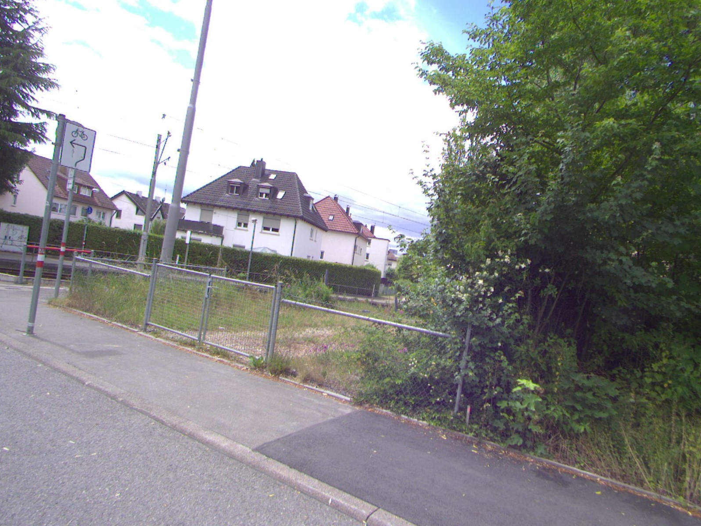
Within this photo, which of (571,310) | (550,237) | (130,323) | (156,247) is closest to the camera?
(550,237)

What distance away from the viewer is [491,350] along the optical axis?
4333 mm

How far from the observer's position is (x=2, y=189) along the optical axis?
24003 mm

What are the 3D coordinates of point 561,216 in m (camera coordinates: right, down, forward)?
(2.08, -0.44, 4.15)

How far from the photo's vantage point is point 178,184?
13654 mm

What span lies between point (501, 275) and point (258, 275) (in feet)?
89.2

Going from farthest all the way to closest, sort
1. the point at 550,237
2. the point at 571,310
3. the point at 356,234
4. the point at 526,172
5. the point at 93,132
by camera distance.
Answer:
the point at 356,234 → the point at 93,132 → the point at 571,310 → the point at 550,237 → the point at 526,172

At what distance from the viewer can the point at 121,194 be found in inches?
2805

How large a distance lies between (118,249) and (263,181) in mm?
20873

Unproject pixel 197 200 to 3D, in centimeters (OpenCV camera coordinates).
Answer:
(-1456, -570, 4249)

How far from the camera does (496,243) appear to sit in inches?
174

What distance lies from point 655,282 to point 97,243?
90.4ft

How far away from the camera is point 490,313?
4.34m

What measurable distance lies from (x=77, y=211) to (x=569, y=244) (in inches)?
2509

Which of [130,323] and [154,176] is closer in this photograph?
[130,323]

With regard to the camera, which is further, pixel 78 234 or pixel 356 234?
pixel 356 234

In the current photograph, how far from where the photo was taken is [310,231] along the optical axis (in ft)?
147

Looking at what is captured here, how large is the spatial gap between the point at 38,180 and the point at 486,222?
201 ft

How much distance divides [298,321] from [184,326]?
313cm

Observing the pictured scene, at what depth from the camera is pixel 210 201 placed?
139 feet

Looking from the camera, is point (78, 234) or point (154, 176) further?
point (78, 234)

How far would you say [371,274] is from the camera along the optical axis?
3552 cm

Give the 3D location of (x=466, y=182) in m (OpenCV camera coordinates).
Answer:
(1.31, -0.87, 4.81)
